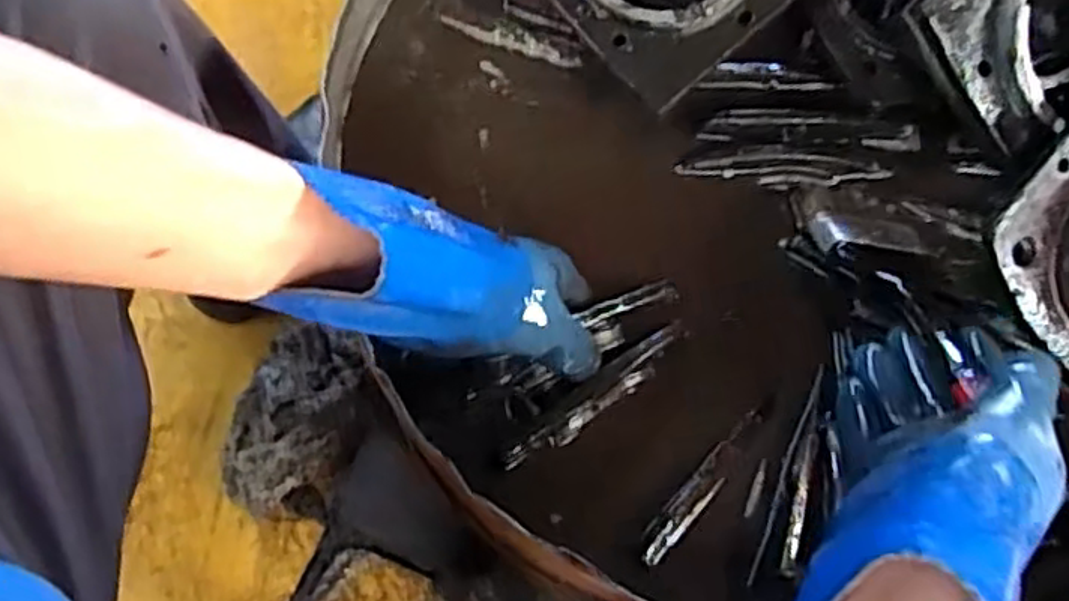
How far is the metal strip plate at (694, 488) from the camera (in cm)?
53.1
